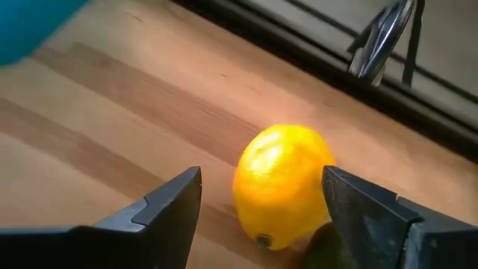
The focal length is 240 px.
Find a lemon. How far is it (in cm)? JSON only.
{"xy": [279, 201], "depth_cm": 10.8}
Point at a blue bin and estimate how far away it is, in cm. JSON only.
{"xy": [32, 18], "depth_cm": 14.3}
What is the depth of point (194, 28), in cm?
19.1
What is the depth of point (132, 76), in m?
0.165
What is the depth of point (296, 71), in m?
0.197
